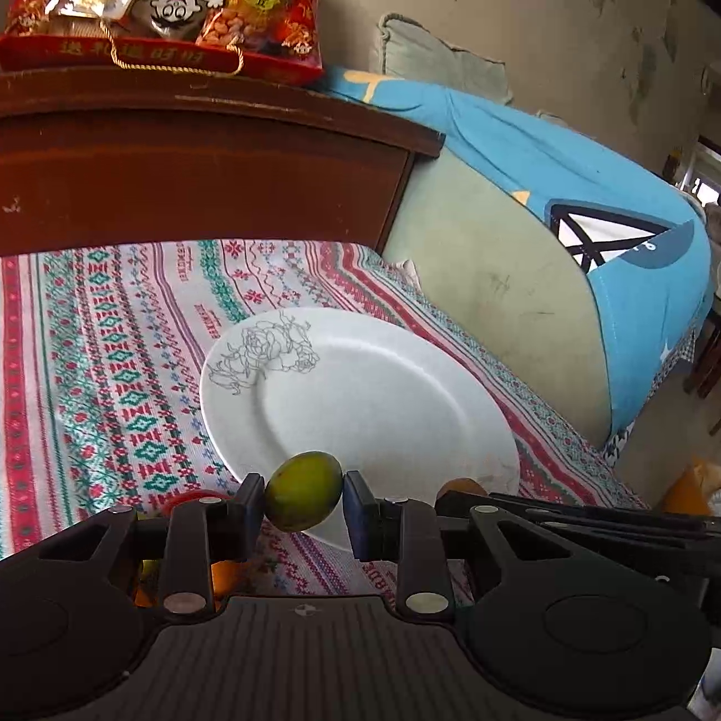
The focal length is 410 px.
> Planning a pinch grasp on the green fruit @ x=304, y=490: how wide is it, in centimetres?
Probably around 3.3cm.
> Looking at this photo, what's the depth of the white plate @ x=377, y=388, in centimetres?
Roughly 27.6cm.
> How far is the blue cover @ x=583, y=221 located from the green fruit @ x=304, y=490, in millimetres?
Roughly 322mm in a straight line.
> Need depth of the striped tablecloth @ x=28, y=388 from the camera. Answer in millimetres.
That's 195mm.
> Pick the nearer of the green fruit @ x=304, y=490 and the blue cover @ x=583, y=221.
the green fruit
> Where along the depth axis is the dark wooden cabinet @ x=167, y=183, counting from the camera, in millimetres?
About 277mm.
